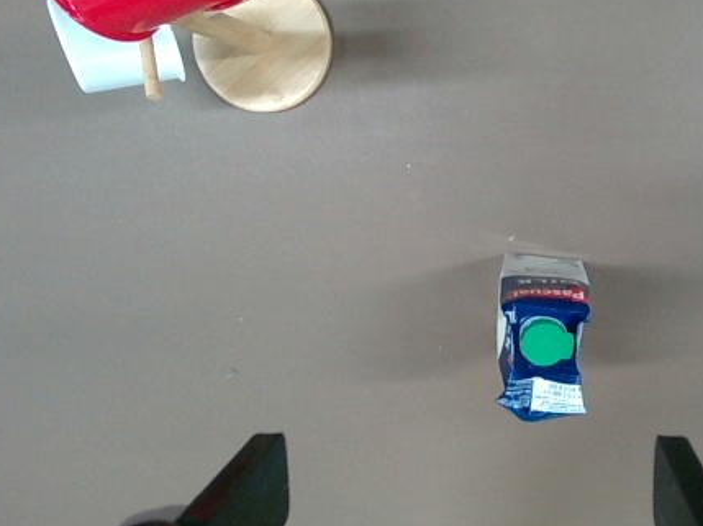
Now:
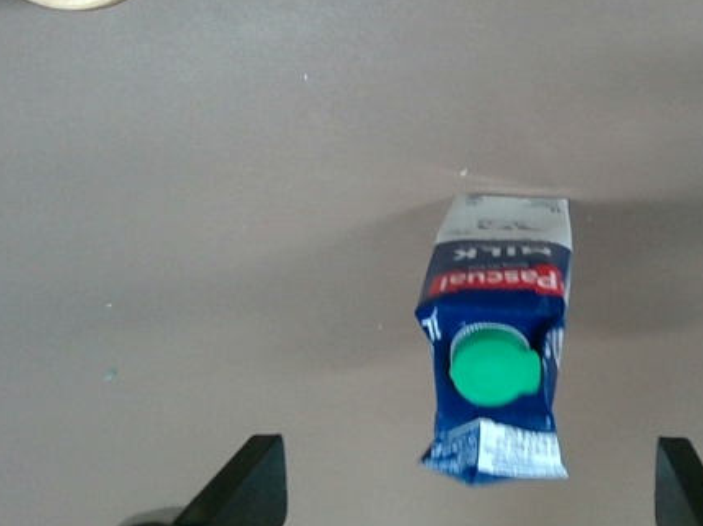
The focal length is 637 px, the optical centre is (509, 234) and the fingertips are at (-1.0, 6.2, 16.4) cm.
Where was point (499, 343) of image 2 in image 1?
[550, 327]
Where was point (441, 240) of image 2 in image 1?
[505, 275]
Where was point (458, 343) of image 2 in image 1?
[525, 326]
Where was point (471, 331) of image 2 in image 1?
[533, 320]
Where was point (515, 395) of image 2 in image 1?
[557, 360]
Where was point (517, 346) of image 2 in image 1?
[560, 329]
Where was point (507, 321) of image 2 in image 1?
[554, 316]
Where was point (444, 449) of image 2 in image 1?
[512, 392]
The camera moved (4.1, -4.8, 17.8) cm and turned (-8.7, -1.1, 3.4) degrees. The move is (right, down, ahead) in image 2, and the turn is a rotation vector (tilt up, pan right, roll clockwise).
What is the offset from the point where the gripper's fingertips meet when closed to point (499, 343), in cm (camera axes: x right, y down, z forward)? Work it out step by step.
In image 1: (550, 327)
Lens distortion: small
With the camera's turn undone = (550, 327) rotated by (8.7, 1.1, -3.4) degrees = (564, 227)
Shift in y = 227 - 343 = -116 px
Pixels from centre = 227 - 234 = -7 px
Depth = (focal length × move down - pixels from centre × move ahead) / shift = (637 × (-4.8) - (-7) × 17.8) / (-116) = (-3057.6 - (-124.6)) / (-116) = -2933 / (-116) = 25.3 cm
Right of the camera = (x - centre x) × depth / focal length = (499 - 509) × 25.3 / 637 = -0.4 cm
Down from the camera = (y - centre y) × depth / focal length = (343 - 234) × 25.3 / 637 = 4.3 cm
From the fingertips = (right, down, depth) - fingertips = (-0.4, 4.3, 25.3) - (-1.0, 6.2, 16.4) = (0.6, -1.9, 8.9) cm
Is that point where the fingertips would close? no
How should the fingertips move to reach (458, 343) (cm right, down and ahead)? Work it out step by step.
In image 1: (525, 326)
Lens distortion: small
With the camera's turn undone = (525, 326) rotated by (8.7, 1.1, -3.4) degrees = (540, 227)
Shift in y = 227 - 343 = -116 px
Pixels from centre = 227 - 234 = -7 px
Depth = (focal length × move down - pixels from centre × move ahead) / shift = (637 × (-4.8) - (-7) × 17.8) / (-116) = (-3057.6 - (-124.6)) / (-116) = -2933 / (-116) = 25.3 cm
Right of the camera = (x - centre x) × depth / focal length = (458 - 509) × 25.3 / 637 = -2.0 cm
Down from the camera = (y - centre y) × depth / focal length = (343 - 234) × 25.3 / 637 = 4.3 cm
From the fingertips = (right, down, depth) - fingertips = (-2.0, 4.3, 25.3) - (-1.0, 6.2, 16.4) = (-1.0, -1.9, 8.9) cm
Is that point where the fingertips would close? no
